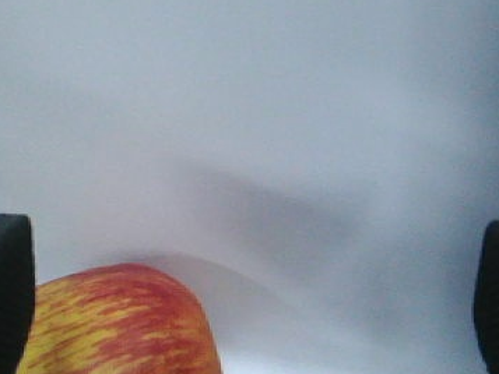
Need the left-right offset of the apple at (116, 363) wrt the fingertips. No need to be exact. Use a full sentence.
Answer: To be in line with the apple at (116, 363), the fingertips should slide 0.03 metres to the left.
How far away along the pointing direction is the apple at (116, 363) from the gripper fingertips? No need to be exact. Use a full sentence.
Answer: Along the gripper's pointing direction, the apple at (116, 363) lies ahead of the fingertips by 0.02 metres.
